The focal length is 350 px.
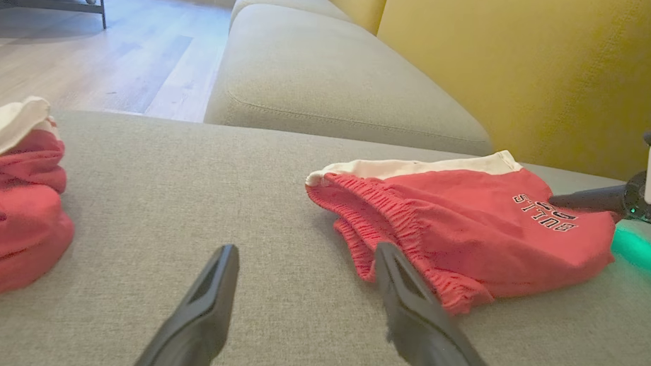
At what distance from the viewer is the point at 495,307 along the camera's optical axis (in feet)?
0.769

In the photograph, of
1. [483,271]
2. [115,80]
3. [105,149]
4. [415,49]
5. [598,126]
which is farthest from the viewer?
[115,80]

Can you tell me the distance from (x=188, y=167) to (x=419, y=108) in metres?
0.519

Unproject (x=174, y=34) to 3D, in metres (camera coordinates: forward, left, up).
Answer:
(2.195, 0.939, 0.919)

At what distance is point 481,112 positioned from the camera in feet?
2.756

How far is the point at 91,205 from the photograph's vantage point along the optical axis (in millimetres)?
234

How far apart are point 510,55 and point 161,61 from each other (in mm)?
1554

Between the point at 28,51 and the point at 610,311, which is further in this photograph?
the point at 28,51

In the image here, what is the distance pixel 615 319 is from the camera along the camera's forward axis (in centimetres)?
25.3

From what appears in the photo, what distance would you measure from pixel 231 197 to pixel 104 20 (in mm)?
2289

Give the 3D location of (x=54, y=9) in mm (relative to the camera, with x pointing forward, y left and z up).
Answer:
(2014, 1595, 1032)

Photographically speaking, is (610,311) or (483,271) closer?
(483,271)

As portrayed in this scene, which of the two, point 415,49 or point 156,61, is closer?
point 415,49

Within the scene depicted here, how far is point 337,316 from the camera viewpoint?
0.656 feet

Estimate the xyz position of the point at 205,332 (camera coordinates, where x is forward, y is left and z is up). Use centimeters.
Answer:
(7.3, 2.7, -3.3)

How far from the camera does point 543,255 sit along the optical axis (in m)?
0.229

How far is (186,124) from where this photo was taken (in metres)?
0.382

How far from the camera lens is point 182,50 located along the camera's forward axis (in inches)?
76.98

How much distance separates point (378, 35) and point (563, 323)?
1.533 m

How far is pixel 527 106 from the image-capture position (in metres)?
0.717

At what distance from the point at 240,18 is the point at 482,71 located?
2.686ft

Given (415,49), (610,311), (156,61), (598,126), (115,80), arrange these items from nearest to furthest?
(610,311) → (598,126) → (415,49) → (115,80) → (156,61)

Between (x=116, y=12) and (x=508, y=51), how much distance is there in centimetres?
254.0
